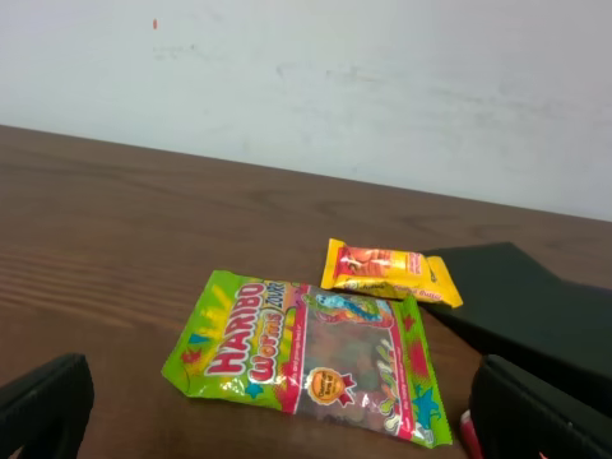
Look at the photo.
* **the small orange-yellow packet offset from gripper (L/R):** right by 0.11 m
* **end effector to the small orange-yellow packet axial:** 0.25 m
